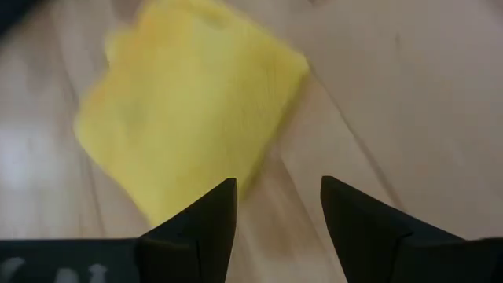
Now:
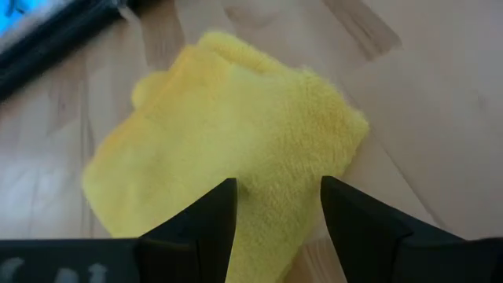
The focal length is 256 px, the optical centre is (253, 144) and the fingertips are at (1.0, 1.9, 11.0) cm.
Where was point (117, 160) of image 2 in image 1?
[103, 111]
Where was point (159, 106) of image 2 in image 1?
[133, 60]
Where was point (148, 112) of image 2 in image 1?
[123, 67]
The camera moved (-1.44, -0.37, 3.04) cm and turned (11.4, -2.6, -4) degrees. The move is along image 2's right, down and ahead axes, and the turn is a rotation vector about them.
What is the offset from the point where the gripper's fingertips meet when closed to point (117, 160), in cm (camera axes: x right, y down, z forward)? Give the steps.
Match in image 1: (103, 111)
Lens distortion: small
Without the rotation = (103, 111) rotated by (-11.4, 2.6, 4) degrees = (120, 153)
Disparity in y = 153 − 160 = -7 px, too small to triangulate
Depth ≈ 16.9 cm
Right of the camera = (x − centre x) × depth ÷ focal length = (117 − 253) × 16.9 ÷ 256 = -9.0 cm
Down from the camera = (y − centre y) × depth ÷ focal length = (160 − 144) × 16.9 ÷ 256 = 1.1 cm
Offset = (right, down, depth) − fingertips = (-9.0, 1.1, 16.9) − (1.0, 1.9, 11.0) = (-10.0, -0.8, 5.9) cm
Between the fingers? no
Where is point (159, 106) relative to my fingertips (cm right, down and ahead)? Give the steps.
Match in image 1: (133, 60)
Lens distortion: small
Without the rotation = (133, 60) rotated by (-11.4, 2.6, 4) degrees = (156, 108)
Disparity in x = 156 − 159 = -3 px, too small to triangulate
Depth ≈ 17.3 cm
Right of the camera = (x − centre x) × depth ÷ focal length = (159 − 253) × 17.3 ÷ 256 = -6.4 cm
Down from the camera = (y − centre y) × depth ÷ focal length = (106 − 144) × 17.3 ÷ 256 = -2.6 cm
Offset = (right, down, depth) − fingertips = (-6.4, -2.6, 17.3) − (1.0, 1.9, 11.0) = (-7.4, -4.5, 6.3) cm
Between the fingers? no
